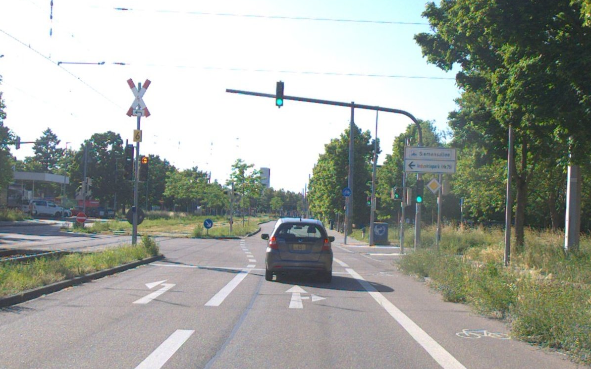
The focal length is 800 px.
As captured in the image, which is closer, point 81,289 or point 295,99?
point 81,289

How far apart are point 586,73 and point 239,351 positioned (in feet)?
40.9

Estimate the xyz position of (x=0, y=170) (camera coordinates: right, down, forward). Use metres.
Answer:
(-25.94, -1.12, 71.41)

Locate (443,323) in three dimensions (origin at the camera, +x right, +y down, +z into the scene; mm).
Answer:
(2289, 2043, 12248)

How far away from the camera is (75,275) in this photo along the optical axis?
701 inches

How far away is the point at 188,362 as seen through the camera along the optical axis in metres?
8.46

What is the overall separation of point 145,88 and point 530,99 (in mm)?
13230

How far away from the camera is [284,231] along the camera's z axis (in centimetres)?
2064

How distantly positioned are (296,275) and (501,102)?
8.83 metres

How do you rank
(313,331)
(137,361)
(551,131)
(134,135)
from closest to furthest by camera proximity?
(137,361)
(313,331)
(551,131)
(134,135)

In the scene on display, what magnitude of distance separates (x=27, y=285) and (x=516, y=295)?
8613 millimetres

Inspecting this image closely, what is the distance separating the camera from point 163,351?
360 inches

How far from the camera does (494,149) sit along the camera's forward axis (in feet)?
94.1

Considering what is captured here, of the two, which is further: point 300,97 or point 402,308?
point 300,97

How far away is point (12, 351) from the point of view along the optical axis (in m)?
8.91

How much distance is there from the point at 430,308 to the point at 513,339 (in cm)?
373

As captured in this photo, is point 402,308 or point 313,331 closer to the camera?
point 313,331

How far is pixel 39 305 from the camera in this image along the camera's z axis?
42.8 ft

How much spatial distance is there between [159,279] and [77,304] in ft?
18.6

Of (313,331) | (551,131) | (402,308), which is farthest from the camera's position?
(551,131)

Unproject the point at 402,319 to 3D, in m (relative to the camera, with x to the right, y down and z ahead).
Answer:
(1.70, 2.05, 12.59)

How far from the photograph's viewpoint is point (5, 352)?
350 inches

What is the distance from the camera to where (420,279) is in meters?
22.0
